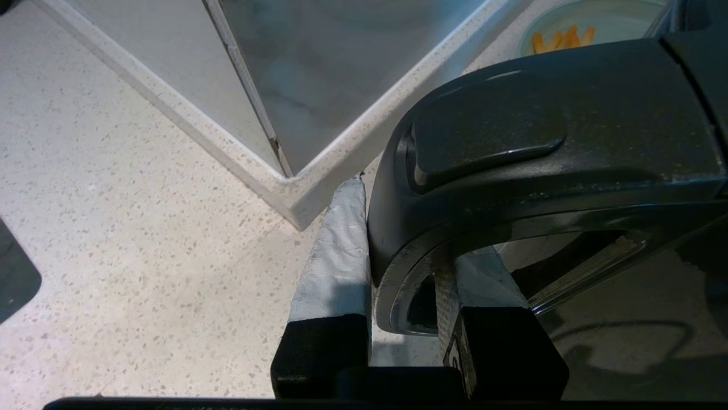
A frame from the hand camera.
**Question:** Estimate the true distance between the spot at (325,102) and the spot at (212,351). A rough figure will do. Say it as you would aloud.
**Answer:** nineteen centimetres

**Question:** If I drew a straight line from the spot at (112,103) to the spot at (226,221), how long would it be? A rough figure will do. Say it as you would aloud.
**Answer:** twenty centimetres

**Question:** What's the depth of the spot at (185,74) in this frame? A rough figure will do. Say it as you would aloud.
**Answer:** twenty-five centimetres

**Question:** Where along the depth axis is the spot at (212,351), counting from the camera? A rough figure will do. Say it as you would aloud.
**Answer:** twenty-six centimetres

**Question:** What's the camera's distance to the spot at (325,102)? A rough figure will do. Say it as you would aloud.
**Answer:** twenty-five centimetres

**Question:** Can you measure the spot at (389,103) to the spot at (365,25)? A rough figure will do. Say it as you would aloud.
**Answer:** eight centimetres

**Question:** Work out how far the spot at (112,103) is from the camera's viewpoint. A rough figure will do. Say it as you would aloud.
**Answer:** thirty-seven centimetres

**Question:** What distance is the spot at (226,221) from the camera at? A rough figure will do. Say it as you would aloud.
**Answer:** thirty-one centimetres

